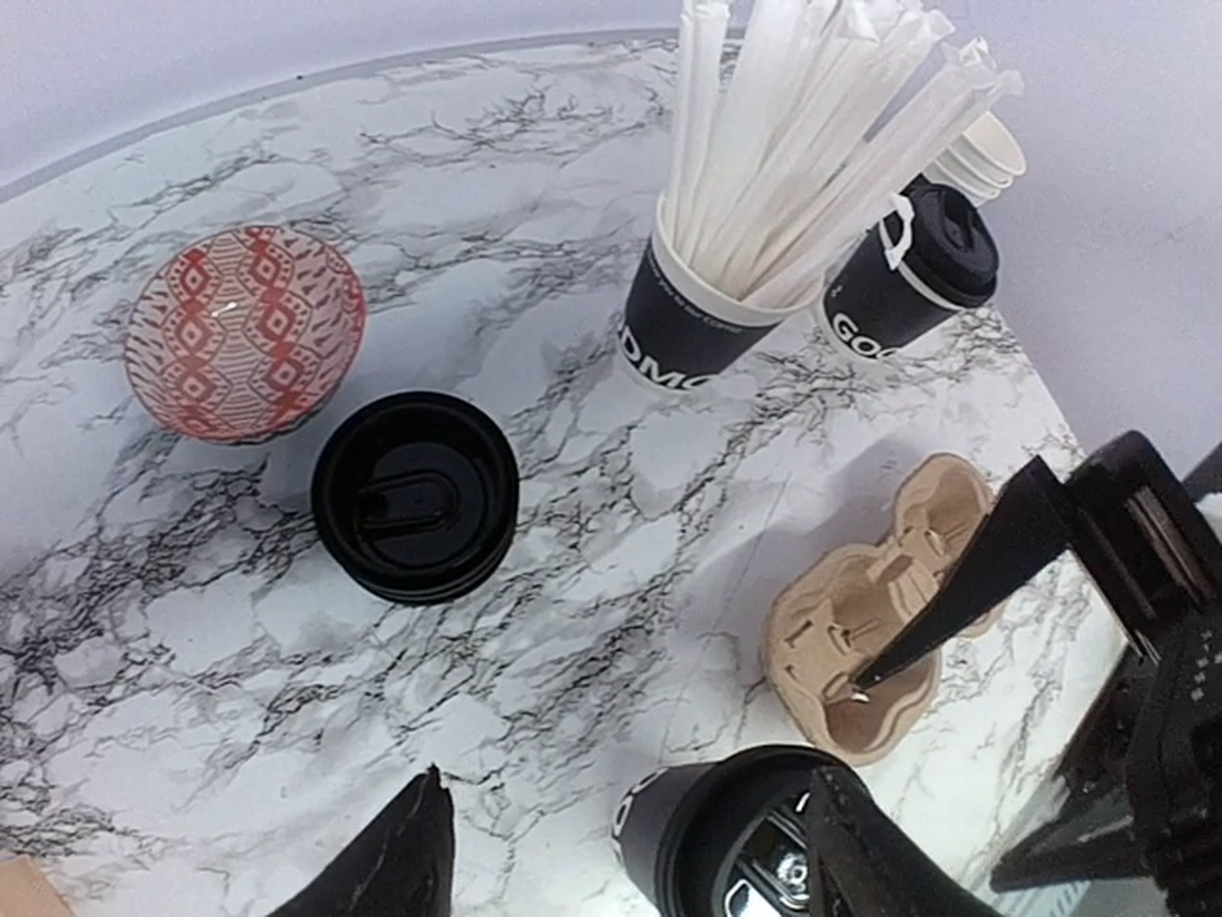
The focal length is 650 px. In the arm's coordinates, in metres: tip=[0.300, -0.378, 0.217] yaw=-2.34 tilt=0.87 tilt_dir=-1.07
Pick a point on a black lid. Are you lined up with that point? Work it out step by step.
Black lid: pixel (413, 497)
Going straight down, the gripper lands at: (484, 749)
Gap right in the picture ≈ -0.040 m
Gap up in the picture ≈ 0.109 m
Picture right, in the arm's axes = (cos(yaw), sin(yaw)) = (cos(-2.34), sin(-2.34)) = (-0.696, -0.718)
Picture up, in the arm's axes = (-sin(yaw), cos(yaw)) = (0.718, -0.696)
Move = gap right * picture right + gap up * picture up = -0.040 * (-0.696, -0.718) + 0.109 * (0.718, -0.696) = (0.106, -0.047) m
New position = tip + move = (0.300, -0.378) + (0.106, -0.047) = (0.406, -0.425) m
Distance to move = sqrt(0.106^2 + (-0.047)^2) = 0.116 m
Lined up (within 0.02 m)? 0.116 >= 0.02, so no
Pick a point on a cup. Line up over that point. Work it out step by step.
Cup: pixel (875, 310)
Going straight down, the gripper lands at: (484, 749)
Gap right in the picture ≈ 0.219 m
Gap up in the picture ≈ 0.250 m
Picture right, in the arm's axes = (cos(yaw), sin(yaw)) = (cos(-2.34), sin(-2.34)) = (-0.696, -0.718)
Picture up, in the arm's axes = (-sin(yaw), cos(yaw)) = (0.718, -0.696)
Move = gap right * picture right + gap up * picture up = 0.219 * (-0.696, -0.718) + 0.250 * (0.718, -0.696) = (0.027, -0.331) m
New position = tip + move = (0.300, -0.378) + (0.027, -0.331) = (0.327, -0.709) m
Distance to move = sqrt(0.027^2 + (-0.331)^2) = 0.332 m
Lined up before the move (within 0.02 m)? 0.332 >= 0.02, so no
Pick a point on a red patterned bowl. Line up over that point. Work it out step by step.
Red patterned bowl: pixel (249, 325)
Going straight down, the gripper lands at: (484, 749)
Gap right in the picture ≈ -0.142 m
Gap up in the picture ≈ 0.200 m
Picture right, in the arm's axes = (cos(yaw), sin(yaw)) = (cos(-2.34), sin(-2.34)) = (-0.696, -0.718)
Picture up, in the arm's axes = (-sin(yaw), cos(yaw)) = (0.718, -0.696)
Move = gap right * picture right + gap up * picture up = -0.142 * (-0.696, -0.718) + 0.200 * (0.718, -0.696) = (0.242, -0.037) m
New position = tip + move = (0.300, -0.378) + (0.242, -0.037) = (0.542, -0.415) m
Distance to move = sqrt(0.242^2 + (-0.037)^2) = 0.245 m
Lined up before the move (within 0.02 m)? 0.245 >= 0.02, so no
